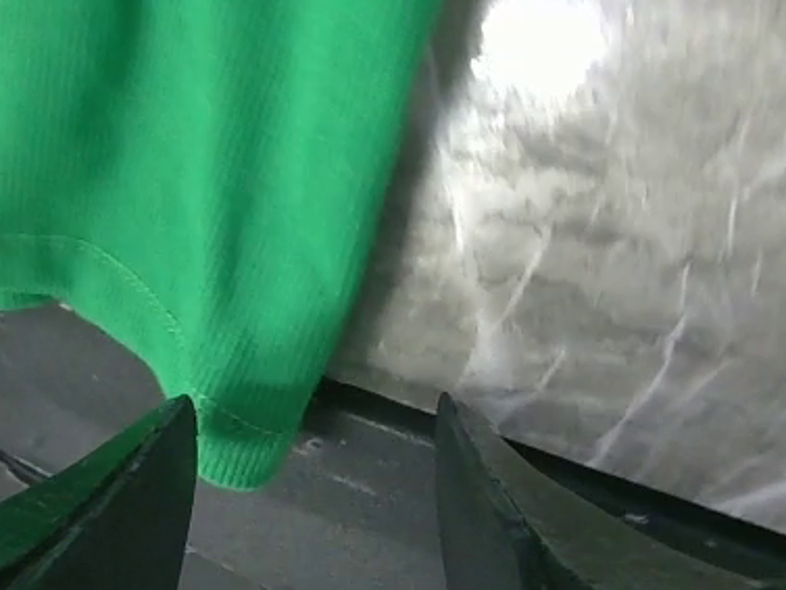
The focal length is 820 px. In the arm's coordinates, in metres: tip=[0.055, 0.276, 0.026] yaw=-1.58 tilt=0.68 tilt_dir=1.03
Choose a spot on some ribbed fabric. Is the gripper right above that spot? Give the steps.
Ribbed fabric: pixel (90, 65)
Where the gripper would land: (362, 380)
Error right in the image ≈ -0.048 m
Error up in the image ≈ 0.058 m
Image right, in the arm's axes = (cos(yaw), sin(yaw)) = (cos(-1.58), sin(-1.58)) = (-0.009, -1.000)
Image up, in the arm's axes = (-sin(yaw), cos(yaw)) = (1.000, -0.009)
Move = error right × image right + error up × image up = -0.048 × (-0.009, -1.000) + 0.058 × (1.000, -0.009) = (0.058, 0.047) m
New position = tip + move = (0.055, 0.276) + (0.058, 0.047) = (0.113, 0.323) m
Length of the move = √(0.058² + 0.047²) = 0.075 m
Lined up (within 0.02 m)? 0.075 ≥ 0.02, so no
